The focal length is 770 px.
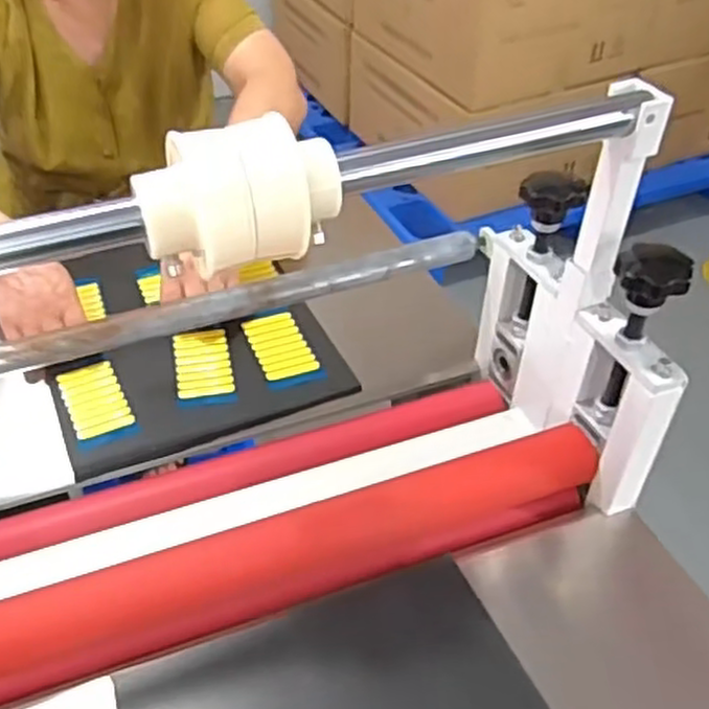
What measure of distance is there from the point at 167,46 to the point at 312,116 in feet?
5.174

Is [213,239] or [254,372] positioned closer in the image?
[213,239]

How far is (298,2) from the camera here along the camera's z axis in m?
2.359

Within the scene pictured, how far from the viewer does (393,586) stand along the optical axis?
533 mm

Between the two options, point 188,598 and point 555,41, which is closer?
point 188,598

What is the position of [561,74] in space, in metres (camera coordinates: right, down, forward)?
(0.449, -0.614, 1.842)

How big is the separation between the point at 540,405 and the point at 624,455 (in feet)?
0.342

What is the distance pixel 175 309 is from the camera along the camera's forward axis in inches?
24.06

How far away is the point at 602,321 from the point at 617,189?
0.097 metres

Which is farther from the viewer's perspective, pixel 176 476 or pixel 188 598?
pixel 176 476

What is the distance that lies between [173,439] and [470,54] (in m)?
1.400

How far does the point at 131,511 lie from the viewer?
61.8 cm

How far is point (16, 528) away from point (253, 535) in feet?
0.649

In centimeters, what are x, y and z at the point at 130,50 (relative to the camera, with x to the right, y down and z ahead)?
(-28.1, -36.9, 96.3)

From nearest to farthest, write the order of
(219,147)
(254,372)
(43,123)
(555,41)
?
(219,147) → (254,372) → (43,123) → (555,41)

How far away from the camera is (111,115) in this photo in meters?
1.001

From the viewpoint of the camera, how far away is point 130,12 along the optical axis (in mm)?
952

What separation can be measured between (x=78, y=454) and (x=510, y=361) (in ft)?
1.281

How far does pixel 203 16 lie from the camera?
3.062 ft

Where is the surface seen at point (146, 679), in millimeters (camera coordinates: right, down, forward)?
(-141, 219, 490)

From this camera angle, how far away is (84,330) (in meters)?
0.584

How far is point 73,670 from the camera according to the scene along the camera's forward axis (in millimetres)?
515

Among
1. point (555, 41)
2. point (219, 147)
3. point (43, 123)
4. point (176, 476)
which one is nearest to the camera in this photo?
point (219, 147)
